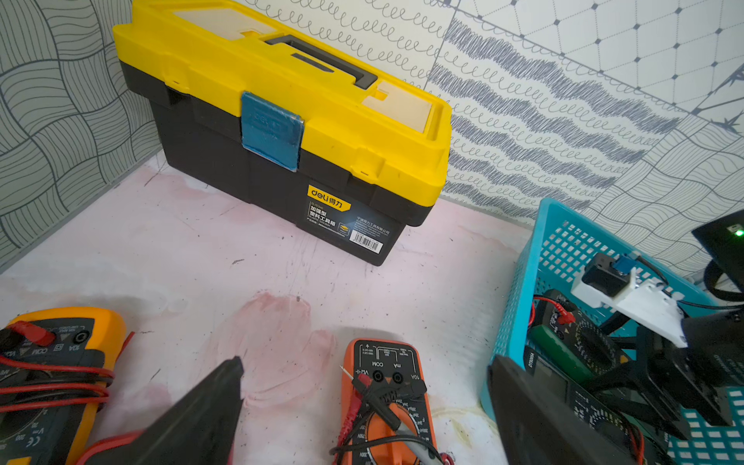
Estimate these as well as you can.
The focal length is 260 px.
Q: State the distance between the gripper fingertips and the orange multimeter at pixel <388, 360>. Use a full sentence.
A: Measured from the fingertips, the orange multimeter at pixel <388, 360> is 17.1 cm away.
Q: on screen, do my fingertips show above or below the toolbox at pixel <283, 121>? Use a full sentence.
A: In the photo, the fingertips are below the toolbox at pixel <283, 121>.
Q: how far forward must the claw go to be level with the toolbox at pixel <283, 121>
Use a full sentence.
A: Measured along the approach axis, the fingertips are short of the toolbox at pixel <283, 121> by 20.3 cm.
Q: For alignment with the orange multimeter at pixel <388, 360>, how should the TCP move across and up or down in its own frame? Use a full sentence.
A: To center the orange multimeter at pixel <388, 360> on the tool axis, the gripper moves 2.1 cm right and 13.3 cm down.
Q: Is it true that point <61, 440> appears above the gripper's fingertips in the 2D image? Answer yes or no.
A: No.
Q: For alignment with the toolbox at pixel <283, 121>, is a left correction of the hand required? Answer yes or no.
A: yes
